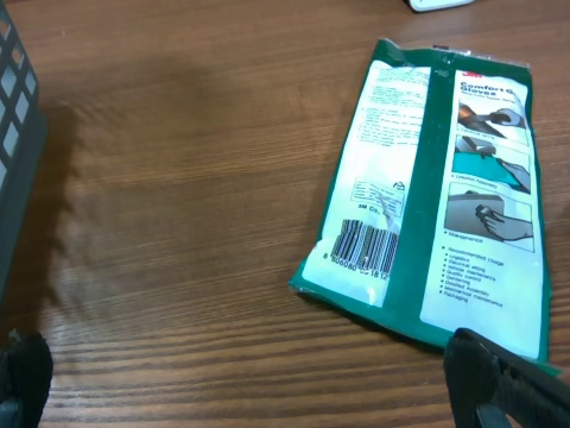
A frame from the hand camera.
- I'd like the distance from the camera to the surface at <359, 348>. No need to be exact.
- 219 mm.
- What depth does the camera see the surface at <19, 409> at? No need to be exact.
- 78 mm.
- Give me the range from the camera to the surface at <42, 308>. No need to be exact.
- 233 mm.
- Need depth of the surface at <553, 246> from the camera. No need to be exact.
- 258 mm.
- Range to the surface at <537, 21>? No need to be exact.
- 425 mm.
- Need depth of the surface at <75, 271> from the camera. No need to be exact.
- 249 mm.
